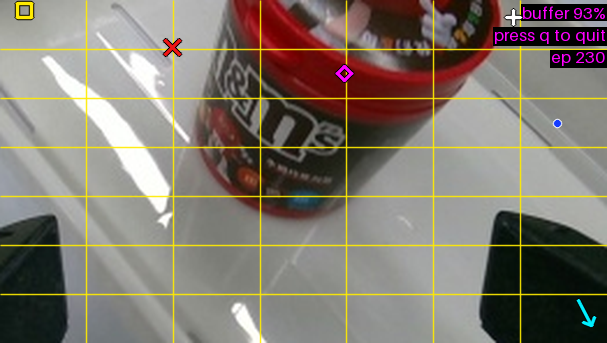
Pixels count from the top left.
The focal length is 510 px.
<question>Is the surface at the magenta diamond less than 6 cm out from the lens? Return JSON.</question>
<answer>{"estimate": false}</answer>
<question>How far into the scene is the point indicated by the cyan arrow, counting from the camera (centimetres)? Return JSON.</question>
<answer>{"estimate_cm": 7.6}</answer>
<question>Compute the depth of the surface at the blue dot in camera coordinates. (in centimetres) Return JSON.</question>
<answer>{"estimate_cm": 24.0}</answer>
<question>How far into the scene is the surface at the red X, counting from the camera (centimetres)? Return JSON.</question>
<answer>{"estimate_cm": 19.0}</answer>
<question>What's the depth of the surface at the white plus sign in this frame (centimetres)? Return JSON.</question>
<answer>{"estimate_cm": 23.3}</answer>
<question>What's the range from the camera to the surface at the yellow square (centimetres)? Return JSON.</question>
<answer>{"estimate_cm": 17.3}</answer>
